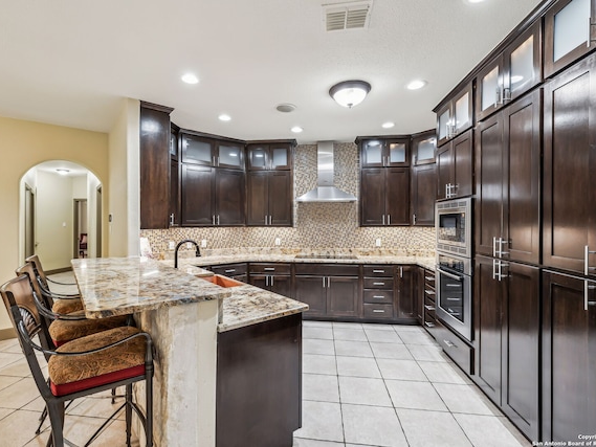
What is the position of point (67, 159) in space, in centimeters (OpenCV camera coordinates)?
(-324, -90, 382)

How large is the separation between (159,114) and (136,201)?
1062 millimetres

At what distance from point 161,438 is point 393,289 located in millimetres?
3417

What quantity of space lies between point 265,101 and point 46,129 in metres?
3.10

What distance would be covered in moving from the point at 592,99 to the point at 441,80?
4.97ft

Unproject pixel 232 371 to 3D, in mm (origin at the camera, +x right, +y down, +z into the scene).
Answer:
(-333, 740, 1401)

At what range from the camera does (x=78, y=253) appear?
793 centimetres

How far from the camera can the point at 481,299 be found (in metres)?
2.40

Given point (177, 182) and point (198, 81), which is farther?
point (177, 182)

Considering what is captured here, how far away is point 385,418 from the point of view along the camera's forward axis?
6.96ft

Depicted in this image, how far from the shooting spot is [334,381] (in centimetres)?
260

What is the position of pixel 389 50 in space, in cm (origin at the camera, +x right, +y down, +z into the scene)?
(72, -137, 227)

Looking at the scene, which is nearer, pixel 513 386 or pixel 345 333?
pixel 513 386

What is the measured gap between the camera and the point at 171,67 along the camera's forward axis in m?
2.41

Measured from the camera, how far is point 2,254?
3455 mm

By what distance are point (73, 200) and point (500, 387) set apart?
10.1 meters

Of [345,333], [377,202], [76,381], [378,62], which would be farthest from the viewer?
[377,202]

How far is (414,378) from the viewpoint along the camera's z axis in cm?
270

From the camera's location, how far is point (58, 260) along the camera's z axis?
7523 millimetres

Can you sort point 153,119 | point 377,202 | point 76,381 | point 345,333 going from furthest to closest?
point 377,202, point 345,333, point 153,119, point 76,381

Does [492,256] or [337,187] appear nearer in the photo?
[492,256]

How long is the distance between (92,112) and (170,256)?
2080mm

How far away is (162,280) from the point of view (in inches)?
61.8
